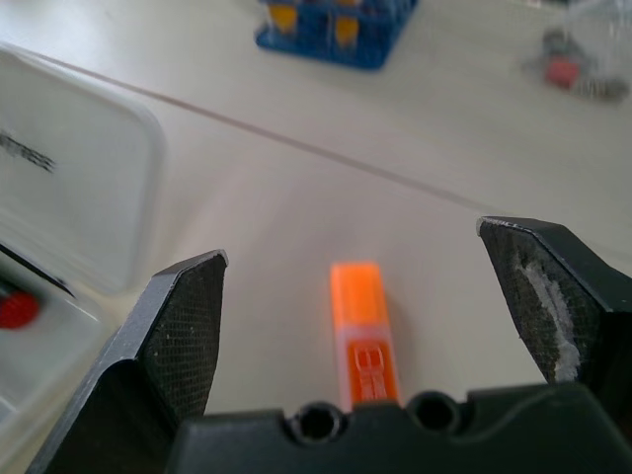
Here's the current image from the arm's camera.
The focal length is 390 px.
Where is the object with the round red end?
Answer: In the tray on the left
the orange highlighter at column 361, row 330 further than 30 cm from cam
Answer: no
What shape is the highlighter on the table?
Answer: Long and rectangular
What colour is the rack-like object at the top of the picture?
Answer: It is blue.
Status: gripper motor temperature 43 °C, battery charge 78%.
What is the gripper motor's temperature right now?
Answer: The gripper motor is at 43 °C.
